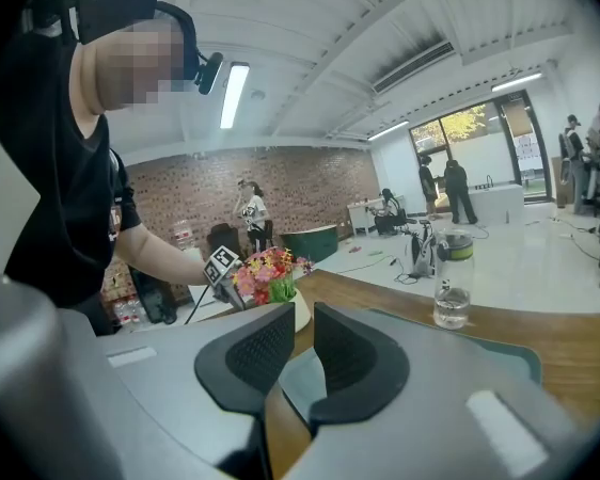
The surface at x=290, y=117 and the surface at x=224, y=214: distance (meters)? Answer in JSON.
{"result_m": 2.30}

Is the surface at x=256, y=129 more in the foreground than the surface at x=314, y=136? Answer in JSON.
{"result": true}

between the surface at x=224, y=214 and the surface at x=305, y=354 which is further from camera
Answer in JSON.
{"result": "surface at x=224, y=214"}

Checking: how far is the surface at x=239, y=245 from the surface at x=256, y=129 (meters)? Answer in JSON.
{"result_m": 2.38}

how far apart the surface at x=314, y=136 and the surface at x=305, y=354
(Unit: meters) Answer in JSON.
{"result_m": 4.38}

